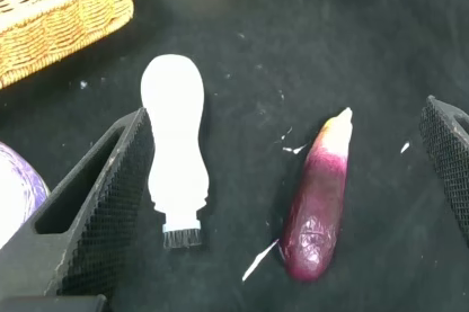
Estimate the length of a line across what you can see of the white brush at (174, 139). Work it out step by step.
Actual size ≈ 14.9 cm
Edges: (170, 55), (180, 247)
Size in the image = √((180 - 170)² + (247 - 55)²) = 192 px
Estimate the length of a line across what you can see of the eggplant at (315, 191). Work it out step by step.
Actual size ≈ 3.5 cm
Edges: (299, 186), (342, 200)
Size in the image = √((342 - 299)² + (200 - 186)²) = 45 px
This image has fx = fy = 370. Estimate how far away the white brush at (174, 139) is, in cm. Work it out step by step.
Depth = focal length × actual size / size in the image = 370 × 14.9 / 192 = 28.7 cm
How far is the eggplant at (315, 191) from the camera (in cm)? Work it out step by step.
Depth = focal length × actual size / size in the image = 370 × 3.5 / 45 = 28.8 cm
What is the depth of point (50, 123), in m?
0.269
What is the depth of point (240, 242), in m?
0.278
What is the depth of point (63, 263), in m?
0.068
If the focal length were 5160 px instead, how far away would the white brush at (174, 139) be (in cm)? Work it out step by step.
Depth = focal length × actual size / size in the image = 5160 × 14.9 / 192 = 400.4 cm
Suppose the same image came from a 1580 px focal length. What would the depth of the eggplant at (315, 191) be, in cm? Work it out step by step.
Depth = focal length × actual size / size in the image = 1580 × 3.5 / 45 = 122.9 cm
